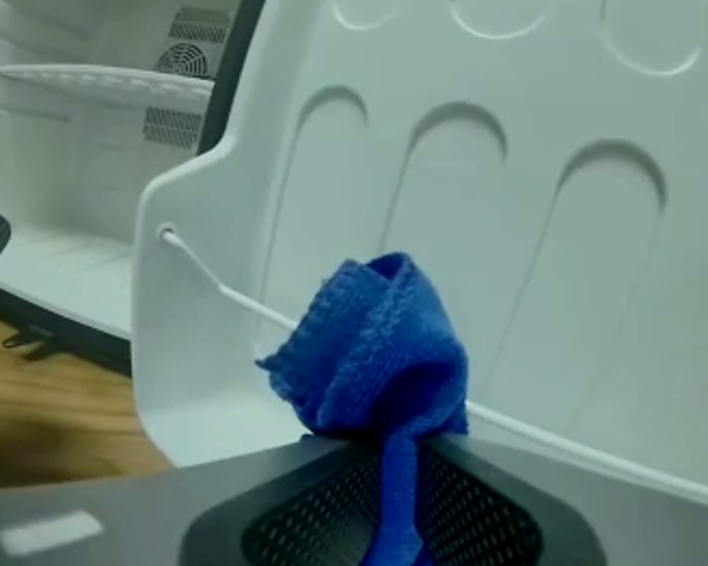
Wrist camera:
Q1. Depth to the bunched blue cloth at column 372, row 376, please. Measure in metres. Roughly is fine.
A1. Roughly 0.10 metres from the viewpoint.

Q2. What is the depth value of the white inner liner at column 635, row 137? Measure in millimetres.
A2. Maybe 80 millimetres.

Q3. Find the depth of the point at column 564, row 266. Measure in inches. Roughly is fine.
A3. Around 4 inches.

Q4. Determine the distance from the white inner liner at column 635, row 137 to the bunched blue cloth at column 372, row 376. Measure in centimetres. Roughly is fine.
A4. I'd say 12 centimetres.

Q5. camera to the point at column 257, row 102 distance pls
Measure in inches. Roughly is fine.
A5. Depth: 6 inches.

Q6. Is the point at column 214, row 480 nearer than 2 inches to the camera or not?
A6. no

